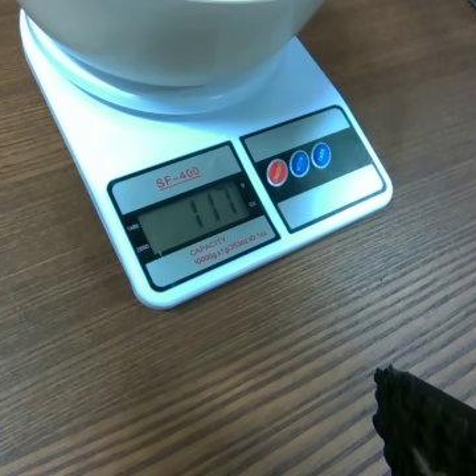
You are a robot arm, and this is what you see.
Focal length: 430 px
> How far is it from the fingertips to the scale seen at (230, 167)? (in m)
Roughly 0.139 m
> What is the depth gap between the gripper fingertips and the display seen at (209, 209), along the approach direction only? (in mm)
Roughly 119 mm
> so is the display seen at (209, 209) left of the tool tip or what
No
